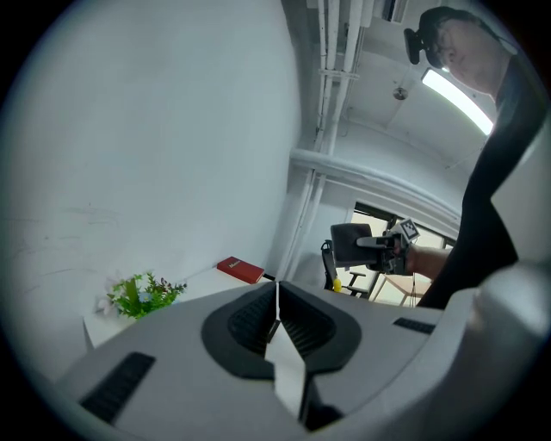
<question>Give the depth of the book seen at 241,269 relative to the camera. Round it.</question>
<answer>About 0.7 metres.</answer>
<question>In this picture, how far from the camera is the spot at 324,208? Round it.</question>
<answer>About 2.0 metres.</answer>
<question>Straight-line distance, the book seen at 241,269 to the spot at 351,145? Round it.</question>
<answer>About 2.3 metres.</answer>
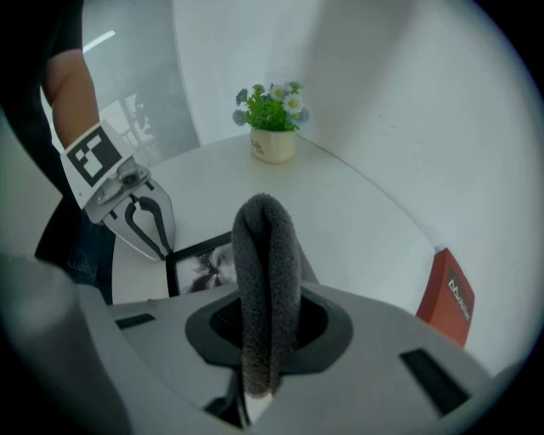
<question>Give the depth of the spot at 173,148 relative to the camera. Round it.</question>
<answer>About 1.1 metres.</answer>
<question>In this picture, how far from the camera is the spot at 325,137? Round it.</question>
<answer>About 0.3 metres.</answer>
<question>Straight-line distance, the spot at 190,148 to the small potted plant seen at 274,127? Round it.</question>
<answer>About 1.5 metres.</answer>
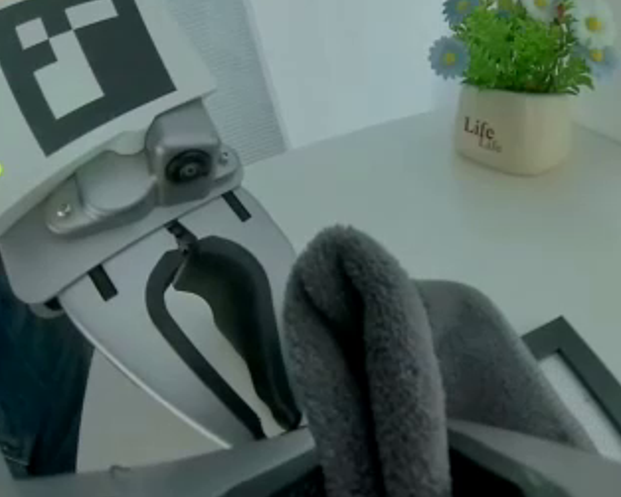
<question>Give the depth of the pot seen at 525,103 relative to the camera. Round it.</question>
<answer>About 0.2 metres.</answer>
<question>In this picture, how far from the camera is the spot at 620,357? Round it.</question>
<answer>About 0.1 metres.</answer>
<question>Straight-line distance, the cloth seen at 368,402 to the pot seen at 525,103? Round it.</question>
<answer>About 0.3 metres.</answer>
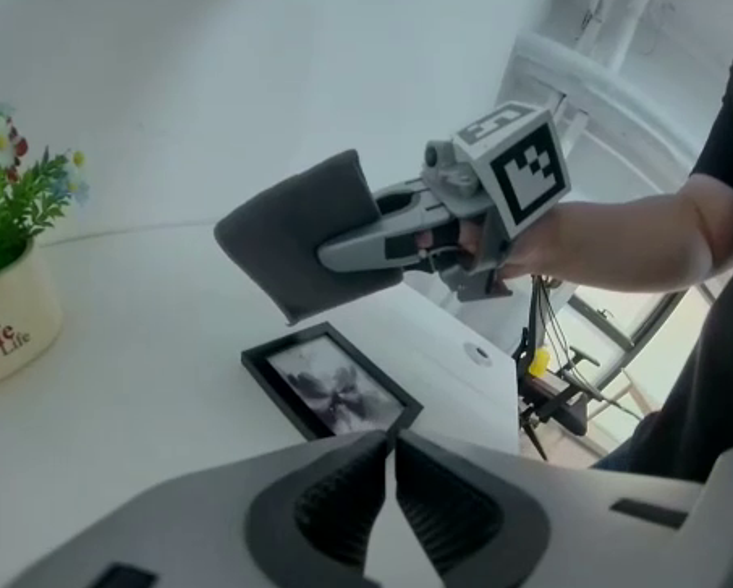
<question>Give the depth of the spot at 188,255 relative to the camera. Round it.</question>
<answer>About 0.3 metres.</answer>
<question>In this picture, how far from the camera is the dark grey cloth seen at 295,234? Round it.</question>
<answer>About 0.2 metres.</answer>
